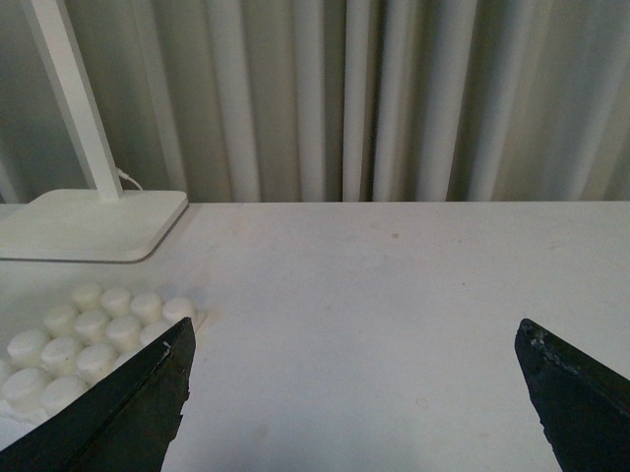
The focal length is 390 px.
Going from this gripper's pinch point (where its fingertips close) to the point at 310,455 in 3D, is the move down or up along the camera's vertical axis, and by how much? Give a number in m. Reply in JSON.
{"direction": "down", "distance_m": 0.112}

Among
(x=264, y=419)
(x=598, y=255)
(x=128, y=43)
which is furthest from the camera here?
(x=128, y=43)

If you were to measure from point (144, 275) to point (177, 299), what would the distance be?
0.100 metres

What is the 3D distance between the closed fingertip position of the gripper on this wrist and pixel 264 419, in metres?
0.198

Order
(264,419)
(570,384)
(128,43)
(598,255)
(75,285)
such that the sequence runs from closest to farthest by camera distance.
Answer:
1. (570,384)
2. (264,419)
3. (75,285)
4. (598,255)
5. (128,43)

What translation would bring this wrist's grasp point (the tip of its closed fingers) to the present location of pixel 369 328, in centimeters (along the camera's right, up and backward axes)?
(3.9, -5.4, -24.0)

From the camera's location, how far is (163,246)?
471 mm

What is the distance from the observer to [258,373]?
301mm

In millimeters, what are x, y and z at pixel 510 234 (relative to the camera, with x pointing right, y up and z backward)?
(241, 8, -481)

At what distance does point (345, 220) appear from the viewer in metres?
0.523

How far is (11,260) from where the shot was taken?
0.449 m

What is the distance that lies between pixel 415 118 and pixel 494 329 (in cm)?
31.0

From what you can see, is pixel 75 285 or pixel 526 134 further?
pixel 526 134

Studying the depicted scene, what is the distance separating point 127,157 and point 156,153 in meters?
0.051

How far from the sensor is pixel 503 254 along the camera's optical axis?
1.448 ft

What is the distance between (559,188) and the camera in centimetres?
56.3

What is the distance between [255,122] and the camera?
550 millimetres

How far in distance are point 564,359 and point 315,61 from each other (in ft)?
1.564

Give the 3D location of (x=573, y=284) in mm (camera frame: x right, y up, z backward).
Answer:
(257, -44, -387)

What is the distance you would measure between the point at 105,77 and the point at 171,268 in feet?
0.996

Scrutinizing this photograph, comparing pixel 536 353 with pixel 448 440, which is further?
pixel 448 440

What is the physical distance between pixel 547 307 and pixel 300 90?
1.252 feet

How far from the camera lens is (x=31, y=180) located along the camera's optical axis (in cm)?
60.9

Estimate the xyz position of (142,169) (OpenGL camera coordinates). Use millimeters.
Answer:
(-265, 109, -598)

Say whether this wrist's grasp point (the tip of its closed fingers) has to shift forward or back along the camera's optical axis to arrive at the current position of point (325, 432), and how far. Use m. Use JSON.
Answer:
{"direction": "forward", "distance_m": 0.157}

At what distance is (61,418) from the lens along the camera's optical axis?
0.067m

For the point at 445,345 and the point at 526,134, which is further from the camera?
the point at 526,134
